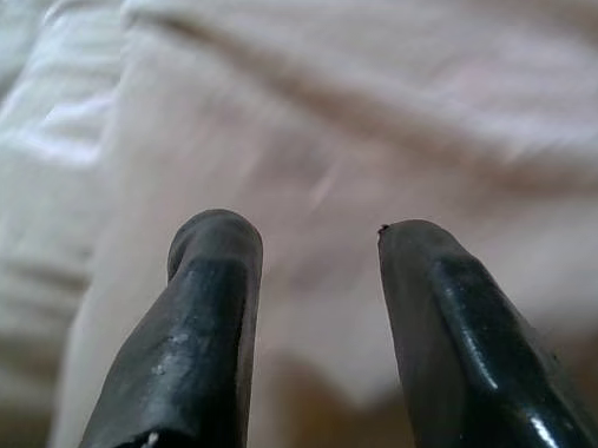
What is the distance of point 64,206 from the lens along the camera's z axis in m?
0.211

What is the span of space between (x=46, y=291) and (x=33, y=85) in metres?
0.112

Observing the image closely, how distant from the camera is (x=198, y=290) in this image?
0.066m

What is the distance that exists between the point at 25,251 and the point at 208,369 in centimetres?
18.5

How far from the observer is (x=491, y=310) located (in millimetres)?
63

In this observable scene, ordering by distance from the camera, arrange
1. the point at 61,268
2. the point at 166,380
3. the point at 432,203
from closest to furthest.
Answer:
the point at 166,380, the point at 432,203, the point at 61,268

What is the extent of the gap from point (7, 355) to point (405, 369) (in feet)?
0.590

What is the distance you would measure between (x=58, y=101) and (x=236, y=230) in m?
0.195

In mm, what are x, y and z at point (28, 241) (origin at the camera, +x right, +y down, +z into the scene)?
(-117, 7, 209)

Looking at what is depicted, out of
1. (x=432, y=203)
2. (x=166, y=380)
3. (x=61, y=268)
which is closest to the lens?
(x=166, y=380)

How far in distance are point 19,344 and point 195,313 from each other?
0.564ft

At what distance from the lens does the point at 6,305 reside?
0.657 feet

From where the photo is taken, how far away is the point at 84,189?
211 millimetres

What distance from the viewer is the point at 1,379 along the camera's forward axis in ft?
0.638

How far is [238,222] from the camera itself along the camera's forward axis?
9.3cm

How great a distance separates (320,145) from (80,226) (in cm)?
11.4

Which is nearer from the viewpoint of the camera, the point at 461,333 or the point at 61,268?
the point at 461,333

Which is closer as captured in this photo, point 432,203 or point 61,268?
point 432,203

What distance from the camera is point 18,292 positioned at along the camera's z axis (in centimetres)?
20.2

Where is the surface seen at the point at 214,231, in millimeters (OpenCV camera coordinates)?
(-15, 1, 82)

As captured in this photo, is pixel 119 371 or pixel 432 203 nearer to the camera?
pixel 119 371

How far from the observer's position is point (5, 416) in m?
0.194

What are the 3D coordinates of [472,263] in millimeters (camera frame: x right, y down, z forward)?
(27, 6, 74)
